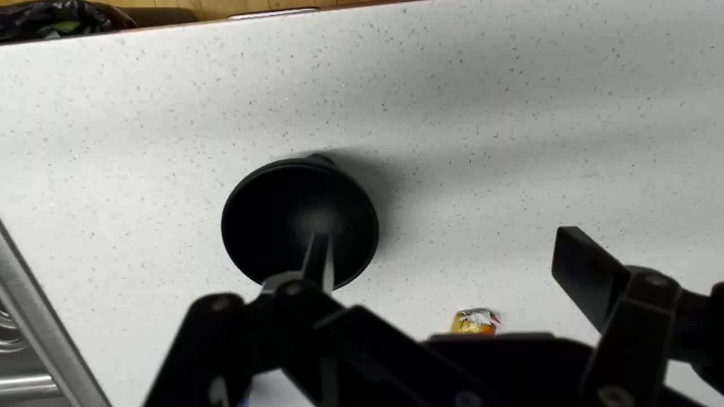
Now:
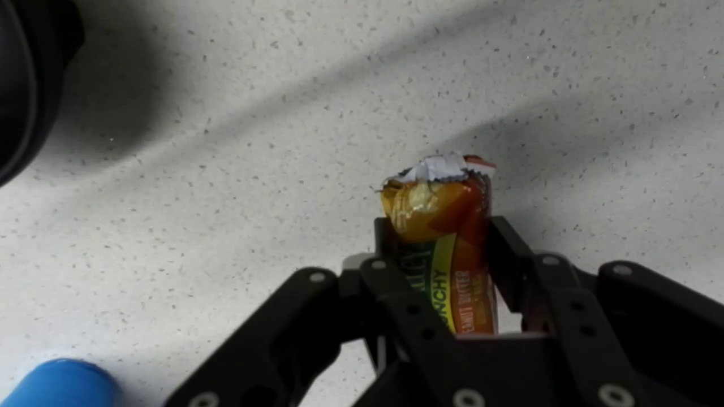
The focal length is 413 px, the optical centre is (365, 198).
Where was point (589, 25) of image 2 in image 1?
hidden
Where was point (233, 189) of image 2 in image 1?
[377, 293]
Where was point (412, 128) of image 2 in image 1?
[475, 289]
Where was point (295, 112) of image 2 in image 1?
[425, 269]
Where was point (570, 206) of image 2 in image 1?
hidden
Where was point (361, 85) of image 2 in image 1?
[461, 266]
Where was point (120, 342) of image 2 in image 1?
hidden
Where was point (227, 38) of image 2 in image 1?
[412, 234]
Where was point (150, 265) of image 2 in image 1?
hidden
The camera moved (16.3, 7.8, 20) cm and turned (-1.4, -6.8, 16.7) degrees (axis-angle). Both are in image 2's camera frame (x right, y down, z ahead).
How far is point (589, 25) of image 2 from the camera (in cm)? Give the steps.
Same point in image 1: hidden, so can't triangulate
Estimated depth ≈ 20.3 cm
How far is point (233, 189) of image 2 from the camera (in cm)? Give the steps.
Same point in image 1: (377, 293)
Lens distortion: small
Without the rotation = (377, 293) rotated by (1.4, 6.8, -16.7) degrees = (451, 269)
Disparity in x = 451 - 233 = 218 px
Pixels from centre = 451 - 365 = 86 px
Depth = (focal length × move right - pixels from centre × move ahead) / disparity = (413 × 16.3 - 86 × 20) / 218 = (6731.9 - 1720) / 218 = 5011.9 / 218 = 23.0 cm
